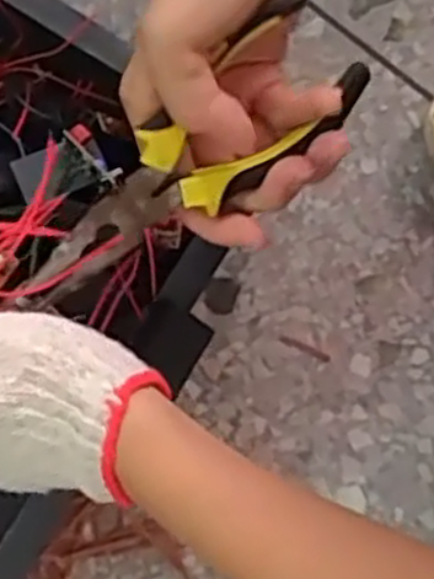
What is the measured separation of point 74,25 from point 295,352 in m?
0.276

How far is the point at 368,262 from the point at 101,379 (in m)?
0.346

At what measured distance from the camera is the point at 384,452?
0.633 m

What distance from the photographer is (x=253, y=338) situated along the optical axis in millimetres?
631

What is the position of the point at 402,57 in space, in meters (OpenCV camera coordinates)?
(0.133, -0.167, 0.654)

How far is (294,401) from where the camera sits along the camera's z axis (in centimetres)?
63.3

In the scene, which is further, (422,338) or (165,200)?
(422,338)

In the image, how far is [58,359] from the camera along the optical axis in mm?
336

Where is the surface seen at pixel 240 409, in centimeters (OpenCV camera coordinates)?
(1.5, 7.9, 63.2)

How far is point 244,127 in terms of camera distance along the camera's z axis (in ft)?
1.159

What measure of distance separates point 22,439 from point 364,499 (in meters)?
0.349

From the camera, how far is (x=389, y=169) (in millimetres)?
648

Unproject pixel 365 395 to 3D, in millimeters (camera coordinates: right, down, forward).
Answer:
(99, 69, 635)

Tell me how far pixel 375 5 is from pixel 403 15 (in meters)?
0.022

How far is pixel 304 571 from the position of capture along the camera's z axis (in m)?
0.304

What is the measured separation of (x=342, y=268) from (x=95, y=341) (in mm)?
326

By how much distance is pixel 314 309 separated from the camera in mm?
636

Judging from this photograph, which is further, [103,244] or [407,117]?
[407,117]

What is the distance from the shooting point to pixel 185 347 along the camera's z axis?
451mm

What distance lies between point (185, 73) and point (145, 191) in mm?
53
